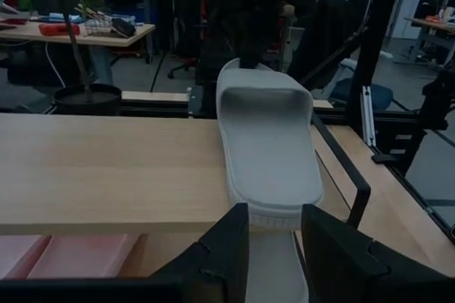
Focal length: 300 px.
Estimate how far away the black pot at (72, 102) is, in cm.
56.3
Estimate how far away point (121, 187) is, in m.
0.256
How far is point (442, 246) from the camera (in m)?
0.439
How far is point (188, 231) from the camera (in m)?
0.232
